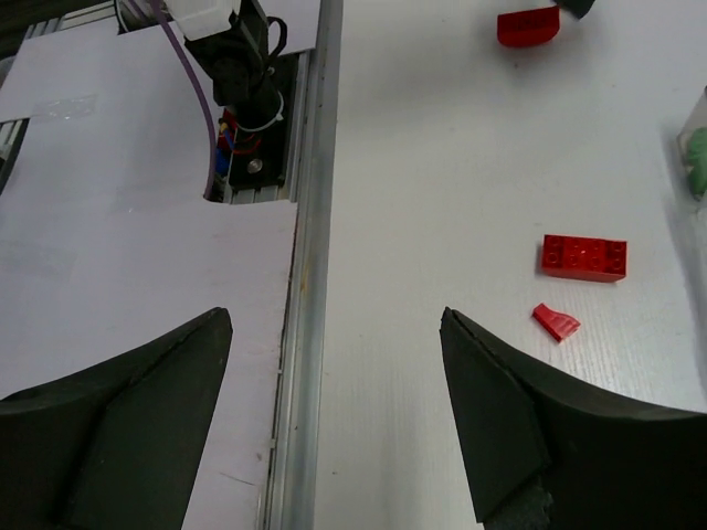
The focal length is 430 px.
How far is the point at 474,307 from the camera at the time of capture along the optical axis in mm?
383

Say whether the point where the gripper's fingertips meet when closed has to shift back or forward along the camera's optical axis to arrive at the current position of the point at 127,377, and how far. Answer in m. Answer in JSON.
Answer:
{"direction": "back", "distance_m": 0.063}

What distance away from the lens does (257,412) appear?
1.303 ft

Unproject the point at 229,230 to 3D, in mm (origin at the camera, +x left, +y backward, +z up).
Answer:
(142, -492, 47)

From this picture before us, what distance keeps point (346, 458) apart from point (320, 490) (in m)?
0.033

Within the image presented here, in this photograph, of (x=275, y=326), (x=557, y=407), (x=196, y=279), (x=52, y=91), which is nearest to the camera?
(x=557, y=407)

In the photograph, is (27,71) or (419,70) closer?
(419,70)

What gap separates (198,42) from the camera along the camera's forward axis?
1.345 ft

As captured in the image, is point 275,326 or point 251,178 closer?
point 275,326

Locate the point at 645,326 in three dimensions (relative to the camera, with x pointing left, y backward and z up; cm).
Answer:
(-23.1, -33.9, -4.3)

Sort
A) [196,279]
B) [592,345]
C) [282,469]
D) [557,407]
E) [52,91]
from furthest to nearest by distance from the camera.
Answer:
[52,91]
[196,279]
[282,469]
[592,345]
[557,407]

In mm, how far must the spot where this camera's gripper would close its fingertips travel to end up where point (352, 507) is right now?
264

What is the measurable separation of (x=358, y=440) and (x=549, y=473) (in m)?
0.319

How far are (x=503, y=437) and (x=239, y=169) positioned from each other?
48.4cm

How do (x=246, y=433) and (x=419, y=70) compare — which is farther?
(x=419, y=70)

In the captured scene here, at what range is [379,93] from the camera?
51.4 cm

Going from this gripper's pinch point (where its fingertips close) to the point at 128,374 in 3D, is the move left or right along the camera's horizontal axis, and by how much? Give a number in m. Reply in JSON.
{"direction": "left", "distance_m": 0.040}

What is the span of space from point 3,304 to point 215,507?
41.1 cm

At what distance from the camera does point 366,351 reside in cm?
39.5

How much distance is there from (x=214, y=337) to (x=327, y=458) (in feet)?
0.898

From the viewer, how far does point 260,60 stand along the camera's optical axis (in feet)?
1.432

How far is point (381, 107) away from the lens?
0.504 meters

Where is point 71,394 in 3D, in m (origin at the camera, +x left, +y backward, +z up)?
(0.050, -0.075, -0.022)

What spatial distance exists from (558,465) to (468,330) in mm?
57

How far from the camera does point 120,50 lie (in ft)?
2.337

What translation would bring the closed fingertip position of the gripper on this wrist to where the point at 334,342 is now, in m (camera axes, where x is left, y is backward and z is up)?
(0.012, -0.258, -0.050)

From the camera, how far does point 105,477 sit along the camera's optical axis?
7.5cm
